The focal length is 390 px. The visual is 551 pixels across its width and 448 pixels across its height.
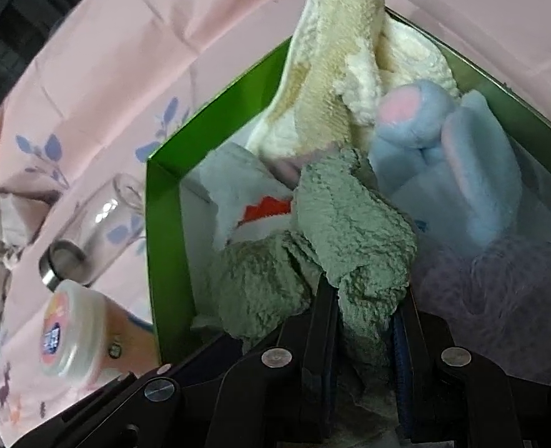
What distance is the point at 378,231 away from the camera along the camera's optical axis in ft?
0.35

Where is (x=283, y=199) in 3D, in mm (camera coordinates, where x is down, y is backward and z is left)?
(-13, -208, -4)

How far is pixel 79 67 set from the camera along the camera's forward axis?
560 mm

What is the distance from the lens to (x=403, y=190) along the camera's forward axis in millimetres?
144

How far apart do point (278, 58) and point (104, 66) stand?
1.448ft

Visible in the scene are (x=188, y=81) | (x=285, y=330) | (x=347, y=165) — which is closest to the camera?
(x=285, y=330)

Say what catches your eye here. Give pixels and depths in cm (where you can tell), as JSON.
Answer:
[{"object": "fluffy grey-green towel", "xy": [345, 245], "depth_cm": 10.8}, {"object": "glass bottle", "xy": [94, 225]}, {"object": "blue plush toy", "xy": [450, 138], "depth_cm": 13.3}, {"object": "yellow-and-white towel", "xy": [338, 44], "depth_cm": 17.8}, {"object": "white-lidded pink jar", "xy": [71, 332], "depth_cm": 19.4}]

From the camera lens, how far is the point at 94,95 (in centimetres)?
58.4

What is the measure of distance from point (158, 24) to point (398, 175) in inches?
20.70

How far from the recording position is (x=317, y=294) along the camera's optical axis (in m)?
0.11

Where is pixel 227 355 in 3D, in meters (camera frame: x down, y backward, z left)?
(0.050, -0.143, 0.020)

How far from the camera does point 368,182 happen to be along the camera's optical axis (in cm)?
12.1

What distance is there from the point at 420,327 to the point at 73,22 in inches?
27.72

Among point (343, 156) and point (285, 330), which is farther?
point (343, 156)

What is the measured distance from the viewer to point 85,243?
454 mm

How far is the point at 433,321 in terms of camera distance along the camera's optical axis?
0.312 feet

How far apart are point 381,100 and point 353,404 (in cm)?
12.4
